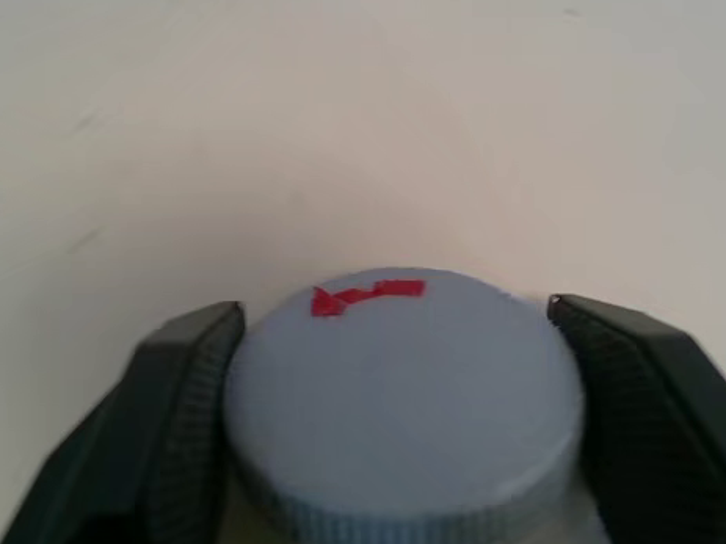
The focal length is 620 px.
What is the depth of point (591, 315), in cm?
8.4
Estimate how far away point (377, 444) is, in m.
0.072
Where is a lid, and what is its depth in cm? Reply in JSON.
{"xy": [400, 414], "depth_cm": 7.5}
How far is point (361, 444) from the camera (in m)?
0.073
